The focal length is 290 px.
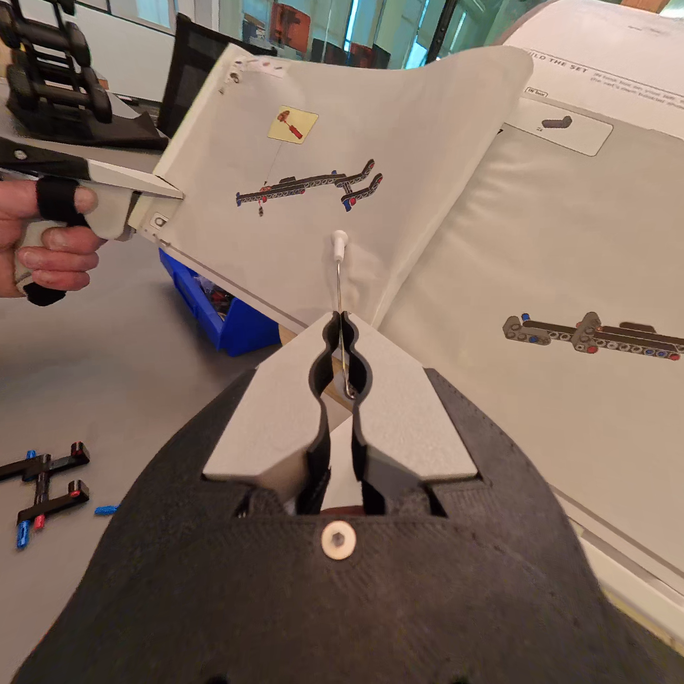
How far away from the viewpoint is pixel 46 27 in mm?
655

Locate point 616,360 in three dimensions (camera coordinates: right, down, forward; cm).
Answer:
(13.0, 0.9, 13.6)

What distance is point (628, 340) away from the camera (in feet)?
0.449

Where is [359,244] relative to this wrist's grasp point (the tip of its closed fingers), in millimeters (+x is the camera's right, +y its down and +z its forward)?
(9, -42, 14)

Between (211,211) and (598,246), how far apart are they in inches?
10.21

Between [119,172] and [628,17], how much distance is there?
41.2 centimetres

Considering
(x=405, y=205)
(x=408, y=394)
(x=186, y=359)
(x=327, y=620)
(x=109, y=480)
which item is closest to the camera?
(x=327, y=620)

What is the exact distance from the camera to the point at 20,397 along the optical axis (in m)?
0.264

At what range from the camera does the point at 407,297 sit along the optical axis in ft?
0.519

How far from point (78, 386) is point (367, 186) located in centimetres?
33.0

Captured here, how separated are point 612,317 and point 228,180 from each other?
0.271 metres

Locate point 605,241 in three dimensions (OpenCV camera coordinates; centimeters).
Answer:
(13.4, -5.1, 14.7)

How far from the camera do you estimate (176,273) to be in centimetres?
37.6

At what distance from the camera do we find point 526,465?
0.217 feet

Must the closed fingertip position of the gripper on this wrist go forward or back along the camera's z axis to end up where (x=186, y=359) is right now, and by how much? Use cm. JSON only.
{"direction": "forward", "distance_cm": 19.1}

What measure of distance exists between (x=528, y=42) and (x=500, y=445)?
0.268 meters

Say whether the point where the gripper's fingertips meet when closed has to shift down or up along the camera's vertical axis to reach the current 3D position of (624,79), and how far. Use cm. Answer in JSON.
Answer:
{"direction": "up", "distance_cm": 14.4}

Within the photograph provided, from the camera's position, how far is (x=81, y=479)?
0.765 feet

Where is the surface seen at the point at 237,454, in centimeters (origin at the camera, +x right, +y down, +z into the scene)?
(-2.5, 2.6, 6.8)

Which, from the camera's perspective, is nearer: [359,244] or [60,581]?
[359,244]

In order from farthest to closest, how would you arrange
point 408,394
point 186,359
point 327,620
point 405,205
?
1. point 186,359
2. point 405,205
3. point 408,394
4. point 327,620

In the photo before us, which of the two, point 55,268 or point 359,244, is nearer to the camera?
point 359,244

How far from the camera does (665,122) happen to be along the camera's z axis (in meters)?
0.158

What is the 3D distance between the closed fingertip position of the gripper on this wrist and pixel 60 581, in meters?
0.259

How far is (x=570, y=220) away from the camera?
0.497ft

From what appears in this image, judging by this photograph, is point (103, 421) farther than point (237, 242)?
Yes

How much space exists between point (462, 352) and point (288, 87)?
24.5 centimetres
